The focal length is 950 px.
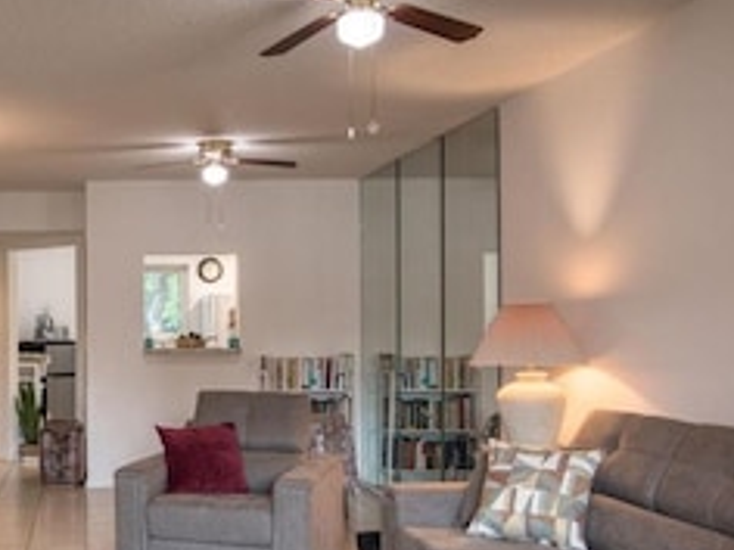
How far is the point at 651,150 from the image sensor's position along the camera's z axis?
417 centimetres

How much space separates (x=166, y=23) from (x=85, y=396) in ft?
13.8

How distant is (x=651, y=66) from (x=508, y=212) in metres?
1.43

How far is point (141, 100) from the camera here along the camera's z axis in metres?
4.77

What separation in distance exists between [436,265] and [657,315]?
2.43m

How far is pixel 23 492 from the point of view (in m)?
6.84

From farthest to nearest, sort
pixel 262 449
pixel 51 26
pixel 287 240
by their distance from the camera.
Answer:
pixel 287 240, pixel 262 449, pixel 51 26

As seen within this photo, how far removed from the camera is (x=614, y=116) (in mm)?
4439

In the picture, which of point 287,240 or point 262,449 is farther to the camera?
point 287,240

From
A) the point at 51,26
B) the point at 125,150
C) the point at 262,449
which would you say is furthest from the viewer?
the point at 125,150

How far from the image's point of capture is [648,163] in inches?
165

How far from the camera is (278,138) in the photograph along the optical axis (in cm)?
596

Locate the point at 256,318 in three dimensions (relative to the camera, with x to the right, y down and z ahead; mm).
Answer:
(-883, 341, 7397)

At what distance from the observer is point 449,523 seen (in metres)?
4.03

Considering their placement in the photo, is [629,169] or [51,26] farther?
[629,169]

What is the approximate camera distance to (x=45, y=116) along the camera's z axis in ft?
16.2

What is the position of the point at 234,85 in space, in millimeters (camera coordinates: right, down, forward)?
(-652, -905, 4595)

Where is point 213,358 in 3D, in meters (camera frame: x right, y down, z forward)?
(-1.21, 0.65, 7.32)

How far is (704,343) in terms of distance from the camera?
382 centimetres

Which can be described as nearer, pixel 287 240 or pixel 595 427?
pixel 595 427

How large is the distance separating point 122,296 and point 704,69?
178 inches

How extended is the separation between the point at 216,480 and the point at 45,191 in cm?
390

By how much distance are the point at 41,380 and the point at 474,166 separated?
216 inches
